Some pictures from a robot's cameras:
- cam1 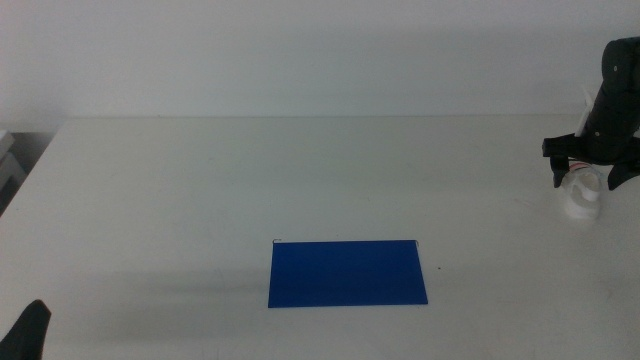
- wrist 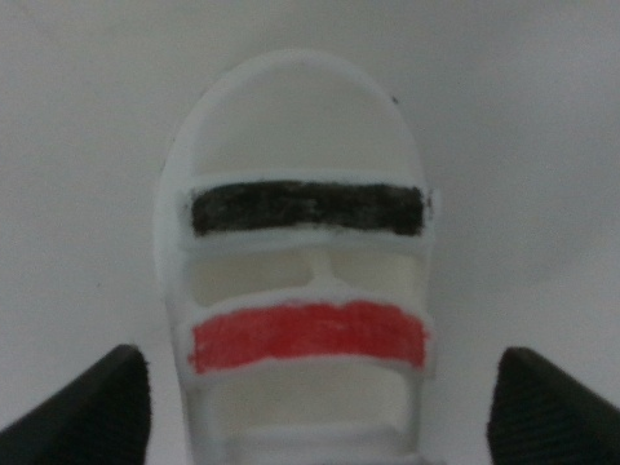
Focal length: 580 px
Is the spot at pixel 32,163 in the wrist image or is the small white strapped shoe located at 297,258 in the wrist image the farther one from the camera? spot at pixel 32,163 in the wrist image
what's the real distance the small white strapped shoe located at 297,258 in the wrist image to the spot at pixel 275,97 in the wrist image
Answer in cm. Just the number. 3.2
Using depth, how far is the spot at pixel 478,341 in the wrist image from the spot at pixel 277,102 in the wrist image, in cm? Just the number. 8.2
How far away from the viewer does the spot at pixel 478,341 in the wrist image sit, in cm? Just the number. 15.2
